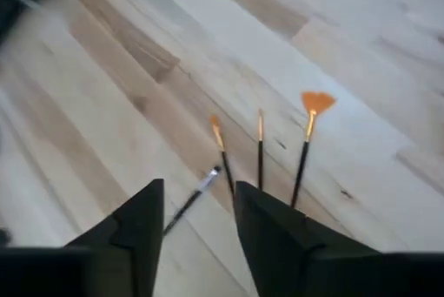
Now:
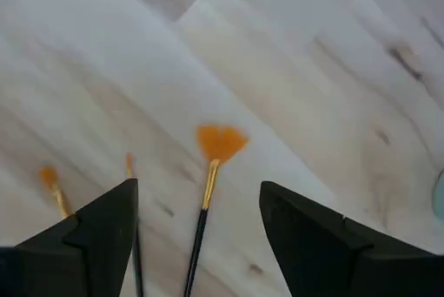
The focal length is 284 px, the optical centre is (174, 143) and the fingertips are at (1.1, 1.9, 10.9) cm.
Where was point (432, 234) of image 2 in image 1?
out of view
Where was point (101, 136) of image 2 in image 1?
[245, 99]
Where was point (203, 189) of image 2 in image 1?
[306, 131]
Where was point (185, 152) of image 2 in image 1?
[294, 108]
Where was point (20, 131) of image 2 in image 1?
[204, 97]
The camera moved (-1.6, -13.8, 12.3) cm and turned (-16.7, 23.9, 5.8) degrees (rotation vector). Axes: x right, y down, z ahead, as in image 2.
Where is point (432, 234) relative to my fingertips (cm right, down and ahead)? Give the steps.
Match in image 1: out of view, so can't triangulate
Depth ≈ 19.3 cm
Right of the camera ≈ 17.7 cm
Down from the camera ≈ 6.2 cm
Offset = (right, down, depth) − fingertips = (17.7, 6.2, 19.3) − (1.1, 1.9, 10.9) = (16.6, 4.3, 8.4) cm
If I closed now, would that point be between the fingertips? no
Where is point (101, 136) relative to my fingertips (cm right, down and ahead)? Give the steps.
Match in image 1: (245, 99)
Lens distortion: small
With the camera's turn undone = (245, 99) rotated by (16.7, -23.9, -5.8) degrees = (115, 6)
Shift in y = 6 − 136 = -130 px
Pixels from centre = 6 − 143 = -137 px
Depth = (focal length × move down − pixels from centre × move ahead) ÷ shift = (284 × (-13.8) − (-137) × 12.3) ÷ (-130) = (-3919.2 − (-1685.1)) ÷ (-130) = -2234.1 ÷ (-130) = 17.2 cm
Right of the camera = (x − centre x) × depth ÷ focal length = (101 − 174) × 17.2 ÷ 284 = -4.4 cm
Down from the camera = (y − centre y) × depth ÷ focal length = (136 − 143) × 17.2 ÷ 284 = -0.4 cm
Offset = (right, down, depth) − fingertips = (-4.4, -0.4, 17.2) − (1.1, 1.9, 10.9) = (-5.5, -2.3, 6.3) cm
If I closed now, would that point be between the fingertips? no
